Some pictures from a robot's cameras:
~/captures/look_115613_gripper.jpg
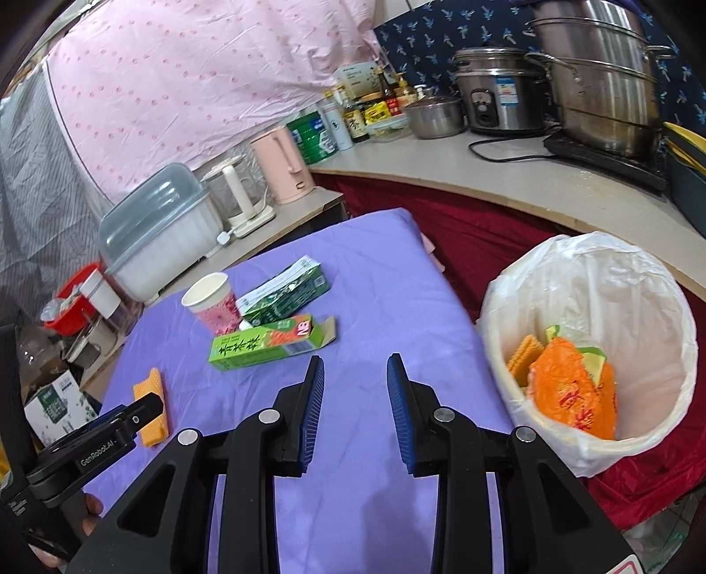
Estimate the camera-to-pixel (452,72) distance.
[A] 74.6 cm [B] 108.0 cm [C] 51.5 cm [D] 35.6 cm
A
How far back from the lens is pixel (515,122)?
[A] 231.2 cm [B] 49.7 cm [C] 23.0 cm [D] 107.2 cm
B
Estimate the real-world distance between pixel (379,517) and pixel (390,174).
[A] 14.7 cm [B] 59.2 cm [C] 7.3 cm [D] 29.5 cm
B
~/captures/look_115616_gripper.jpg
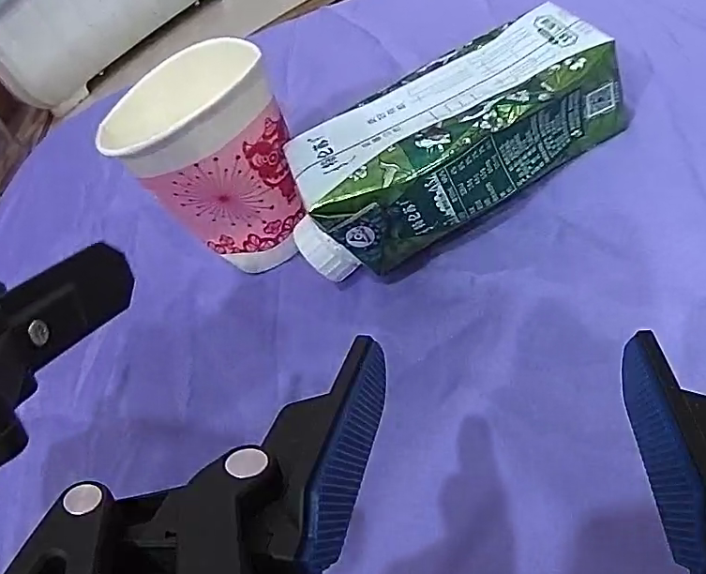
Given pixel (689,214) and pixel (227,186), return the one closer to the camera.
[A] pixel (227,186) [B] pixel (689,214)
B
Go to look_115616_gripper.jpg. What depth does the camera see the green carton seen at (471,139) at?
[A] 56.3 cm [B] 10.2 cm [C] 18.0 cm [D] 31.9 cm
C
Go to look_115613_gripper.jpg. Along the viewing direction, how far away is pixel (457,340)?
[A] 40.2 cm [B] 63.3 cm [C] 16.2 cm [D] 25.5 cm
D
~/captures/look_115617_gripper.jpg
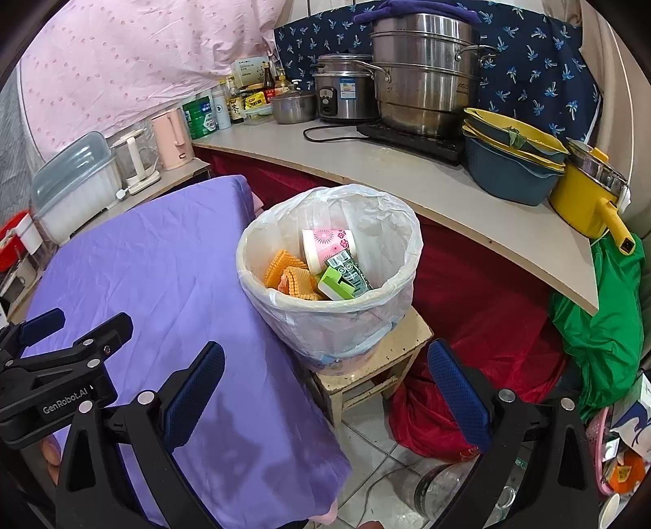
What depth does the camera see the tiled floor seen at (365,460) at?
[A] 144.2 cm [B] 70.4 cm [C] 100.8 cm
B
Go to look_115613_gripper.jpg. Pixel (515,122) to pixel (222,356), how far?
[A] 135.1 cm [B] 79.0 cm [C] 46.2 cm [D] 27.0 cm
B
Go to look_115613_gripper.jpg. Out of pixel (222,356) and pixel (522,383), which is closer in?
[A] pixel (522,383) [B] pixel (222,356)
A
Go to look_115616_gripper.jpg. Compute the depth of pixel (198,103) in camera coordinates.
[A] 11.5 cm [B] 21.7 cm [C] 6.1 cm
B
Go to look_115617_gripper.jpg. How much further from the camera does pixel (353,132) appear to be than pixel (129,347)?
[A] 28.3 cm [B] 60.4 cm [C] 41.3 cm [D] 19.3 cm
C
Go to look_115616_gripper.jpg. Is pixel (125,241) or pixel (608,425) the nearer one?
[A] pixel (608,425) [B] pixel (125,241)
A
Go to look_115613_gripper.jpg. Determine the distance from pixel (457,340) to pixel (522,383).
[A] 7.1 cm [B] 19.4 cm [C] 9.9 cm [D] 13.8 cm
C
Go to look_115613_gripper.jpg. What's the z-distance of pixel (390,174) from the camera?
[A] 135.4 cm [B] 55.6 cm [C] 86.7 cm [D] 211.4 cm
B
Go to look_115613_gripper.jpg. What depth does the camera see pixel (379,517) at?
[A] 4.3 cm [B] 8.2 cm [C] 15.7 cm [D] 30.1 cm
C
